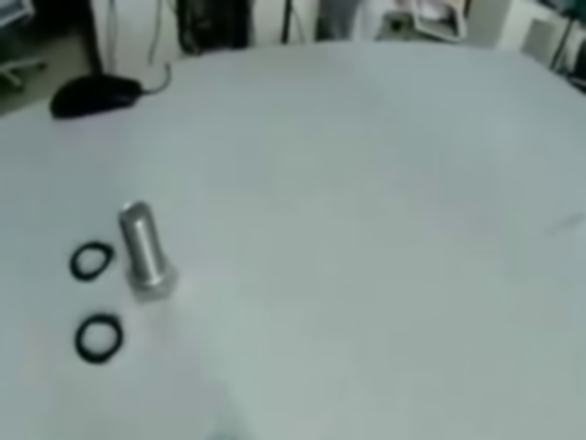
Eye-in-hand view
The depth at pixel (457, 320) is 25.4 cm.
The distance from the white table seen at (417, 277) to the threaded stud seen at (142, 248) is 18.9 cm.
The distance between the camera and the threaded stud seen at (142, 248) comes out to 21.1 cm.
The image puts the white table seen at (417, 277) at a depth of 27.6 cm.
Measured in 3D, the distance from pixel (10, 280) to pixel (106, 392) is 12.9 cm.
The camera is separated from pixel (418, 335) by 24.2 cm.
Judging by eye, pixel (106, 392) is 19.1 cm from the camera.
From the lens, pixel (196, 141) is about 36.5 cm away.
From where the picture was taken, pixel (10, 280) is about 23.7 cm away.
